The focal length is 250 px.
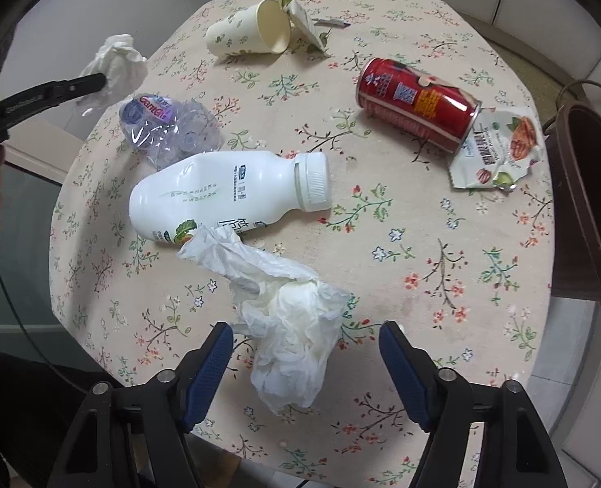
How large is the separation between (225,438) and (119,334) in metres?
0.150

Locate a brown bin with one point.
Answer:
[589, 203]

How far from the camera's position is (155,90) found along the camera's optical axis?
255 millimetres

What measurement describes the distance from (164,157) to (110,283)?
0.473 ft

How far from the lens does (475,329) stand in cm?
13.5

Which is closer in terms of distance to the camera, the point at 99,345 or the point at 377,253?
the point at 377,253

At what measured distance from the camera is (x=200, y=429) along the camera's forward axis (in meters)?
0.161

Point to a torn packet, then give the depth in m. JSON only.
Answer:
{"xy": [496, 150], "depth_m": 0.143}

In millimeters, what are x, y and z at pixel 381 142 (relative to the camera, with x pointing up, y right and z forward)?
(79, 61, 174)

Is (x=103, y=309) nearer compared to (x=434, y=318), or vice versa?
(x=434, y=318)

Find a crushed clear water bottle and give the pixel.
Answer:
(168, 126)

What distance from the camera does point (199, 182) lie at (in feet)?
0.550

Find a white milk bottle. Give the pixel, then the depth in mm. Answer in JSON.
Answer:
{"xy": [224, 193], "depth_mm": 156}

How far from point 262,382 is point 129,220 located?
214 millimetres

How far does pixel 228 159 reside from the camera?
6.20 inches

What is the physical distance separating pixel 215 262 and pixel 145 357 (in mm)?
167

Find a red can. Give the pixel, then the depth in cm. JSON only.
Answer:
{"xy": [417, 99], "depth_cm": 12.9}

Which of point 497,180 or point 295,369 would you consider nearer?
point 295,369

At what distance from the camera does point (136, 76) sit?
0.151 metres

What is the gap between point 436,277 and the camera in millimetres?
149

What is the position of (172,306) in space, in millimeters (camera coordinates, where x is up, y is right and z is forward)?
(-51, -108, 186)

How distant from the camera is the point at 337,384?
5.87 inches
